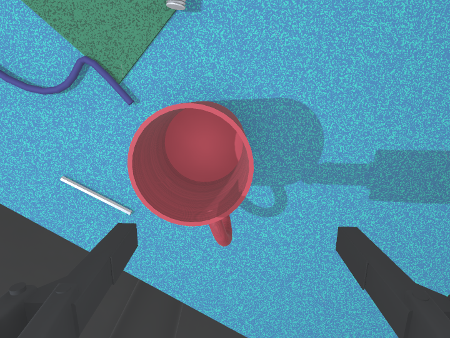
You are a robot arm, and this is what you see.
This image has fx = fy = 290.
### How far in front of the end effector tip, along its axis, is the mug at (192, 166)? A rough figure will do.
approximately 0.13 metres

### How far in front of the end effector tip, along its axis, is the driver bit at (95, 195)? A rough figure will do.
approximately 0.13 metres

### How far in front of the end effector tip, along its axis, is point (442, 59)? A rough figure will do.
approximately 0.14 metres

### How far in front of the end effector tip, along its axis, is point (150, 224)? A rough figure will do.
approximately 0.14 metres

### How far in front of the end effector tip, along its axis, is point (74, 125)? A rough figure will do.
approximately 0.14 metres

